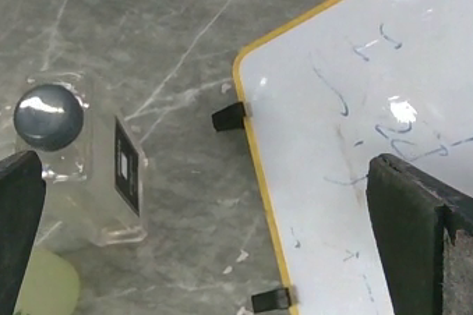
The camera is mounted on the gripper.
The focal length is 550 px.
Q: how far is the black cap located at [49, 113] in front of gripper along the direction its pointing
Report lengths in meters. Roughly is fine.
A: 0.10
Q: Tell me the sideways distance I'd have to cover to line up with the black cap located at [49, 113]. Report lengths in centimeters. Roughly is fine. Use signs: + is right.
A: -9
